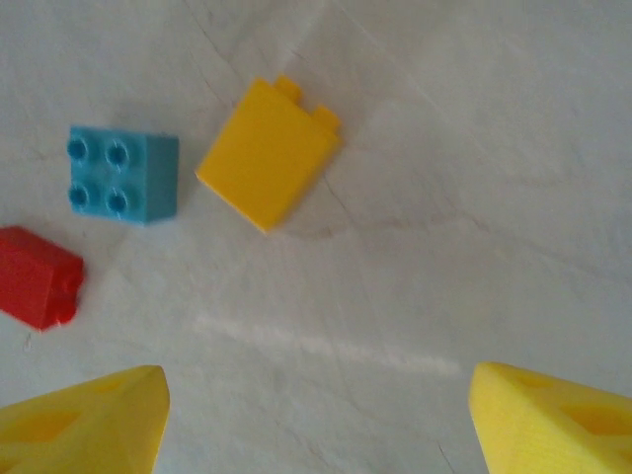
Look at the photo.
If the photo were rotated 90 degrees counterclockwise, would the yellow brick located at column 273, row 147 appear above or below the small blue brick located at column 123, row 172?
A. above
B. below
A.
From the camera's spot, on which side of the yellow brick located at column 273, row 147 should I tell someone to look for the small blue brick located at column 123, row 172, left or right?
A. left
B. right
A.
